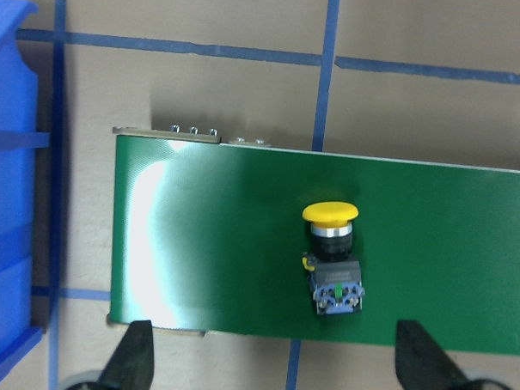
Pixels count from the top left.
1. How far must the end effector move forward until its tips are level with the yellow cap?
About 13.9 cm.
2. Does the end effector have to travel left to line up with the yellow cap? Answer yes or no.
No.
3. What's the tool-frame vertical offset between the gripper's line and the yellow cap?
Up: 2.1 cm.
